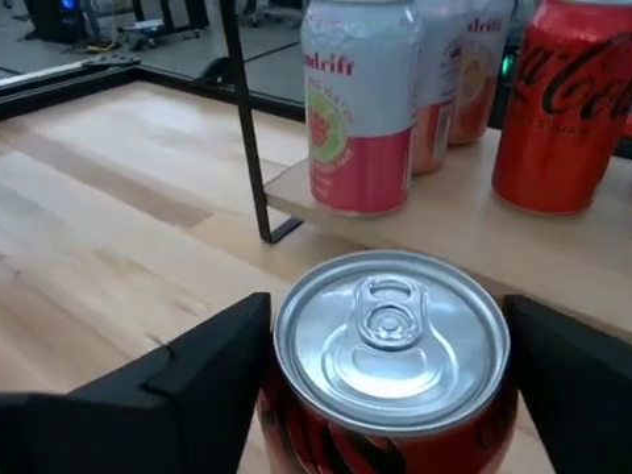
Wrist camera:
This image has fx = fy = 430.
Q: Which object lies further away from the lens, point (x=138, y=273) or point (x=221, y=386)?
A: Point (x=138, y=273) is further away.
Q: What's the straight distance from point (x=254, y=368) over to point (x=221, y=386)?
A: About 1.6 cm apart.
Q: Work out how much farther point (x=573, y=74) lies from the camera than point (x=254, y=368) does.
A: I'd say 11.6 cm.
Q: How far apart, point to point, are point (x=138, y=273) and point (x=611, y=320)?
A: That's roughly 29.4 cm.
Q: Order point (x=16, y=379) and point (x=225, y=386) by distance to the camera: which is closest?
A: Point (x=225, y=386) is nearer the lens.
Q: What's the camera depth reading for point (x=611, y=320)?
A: Around 20.0 cm.
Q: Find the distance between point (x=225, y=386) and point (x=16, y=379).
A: Looks like 22.8 cm.
